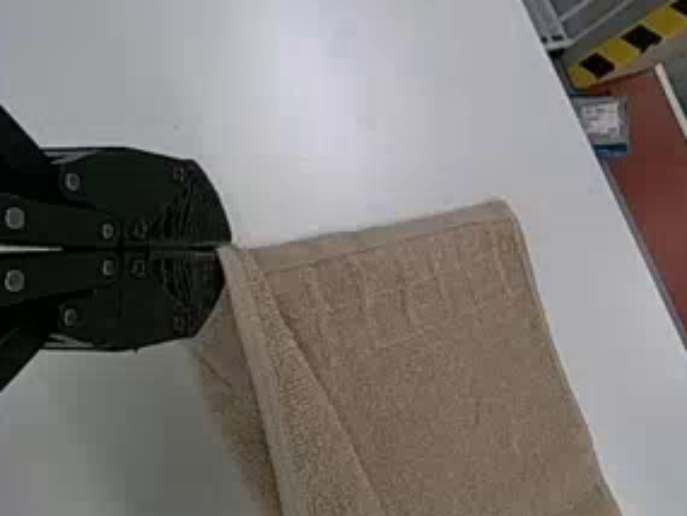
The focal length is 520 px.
how far past the spot at (237, 201) is the spot at (476, 112), depth-wise
Give it in inches. Round it.
5 in.

how far away is the spot at (362, 30) from the spot at (659, 227)
Give it in inches. Round it.
86 in.

How far does the spot at (225, 196) lie from the point of view of this shot? Give it in inches. Round it.
11 in.

Quick one: depth of the spot at (384, 133)? Give it in inches. Round it.
14 in.

Give the depth of the spot at (659, 227) relative to the camera. Give it in inches. Round it.
82 in.

What's the depth of the spot at (362, 30) in this frame? Give it in inches. Round it.
14 in.

Determine the distance from the spot at (384, 133) to the spot at (459, 266). Give it in inches. Round it.
4 in.

At what distance from the camera does the spot at (459, 266) appear? Give it in inches. Round it.
13 in.

